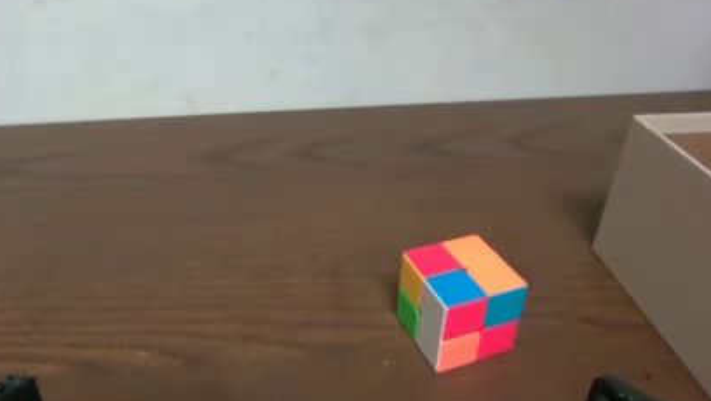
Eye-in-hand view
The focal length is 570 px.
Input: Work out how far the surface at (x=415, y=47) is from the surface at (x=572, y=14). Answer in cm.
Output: roughly 16.5 centimeters
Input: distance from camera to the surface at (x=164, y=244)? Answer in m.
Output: roughly 0.405 meters
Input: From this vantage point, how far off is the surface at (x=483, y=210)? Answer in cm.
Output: roughly 45.8 centimeters
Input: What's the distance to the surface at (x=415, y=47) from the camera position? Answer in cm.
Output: roughly 59.8 centimeters
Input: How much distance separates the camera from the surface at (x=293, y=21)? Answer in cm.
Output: roughly 56.2 centimeters
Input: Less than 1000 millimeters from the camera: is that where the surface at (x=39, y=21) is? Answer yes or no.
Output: yes
